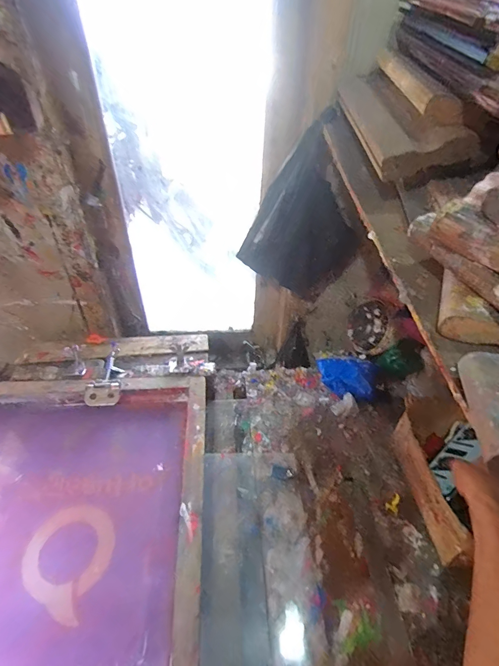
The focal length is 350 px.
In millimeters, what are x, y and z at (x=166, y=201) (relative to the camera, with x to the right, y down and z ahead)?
(-175, -276, 743)

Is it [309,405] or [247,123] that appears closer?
[309,405]

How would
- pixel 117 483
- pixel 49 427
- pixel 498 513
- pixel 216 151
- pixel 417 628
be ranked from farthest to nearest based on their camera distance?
pixel 216 151 → pixel 49 427 → pixel 117 483 → pixel 417 628 → pixel 498 513

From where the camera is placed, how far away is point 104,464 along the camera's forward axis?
1.928 ft

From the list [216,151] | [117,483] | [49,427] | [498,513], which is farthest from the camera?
[216,151]

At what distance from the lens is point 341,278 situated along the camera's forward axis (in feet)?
2.546

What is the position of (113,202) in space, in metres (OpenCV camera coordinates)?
(-0.274, -0.263, 0.712)

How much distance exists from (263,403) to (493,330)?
1.626ft

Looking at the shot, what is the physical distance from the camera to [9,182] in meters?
0.584

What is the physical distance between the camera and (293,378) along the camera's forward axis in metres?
0.745

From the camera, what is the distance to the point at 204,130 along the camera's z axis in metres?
0.903

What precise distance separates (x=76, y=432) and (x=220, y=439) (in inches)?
10.06

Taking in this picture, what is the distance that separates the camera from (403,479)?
585 millimetres

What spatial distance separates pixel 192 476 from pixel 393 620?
31.9 centimetres

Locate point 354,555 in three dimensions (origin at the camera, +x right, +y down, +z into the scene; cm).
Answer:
(14.9, 31.6, 50.3)

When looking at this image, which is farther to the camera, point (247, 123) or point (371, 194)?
point (247, 123)

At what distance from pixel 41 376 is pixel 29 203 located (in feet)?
1.025

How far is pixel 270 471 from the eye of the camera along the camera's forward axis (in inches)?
23.40

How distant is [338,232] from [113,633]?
71.0cm

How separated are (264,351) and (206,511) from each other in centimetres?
50.4

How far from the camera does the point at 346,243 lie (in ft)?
2.351

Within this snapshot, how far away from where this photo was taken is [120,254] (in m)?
0.773
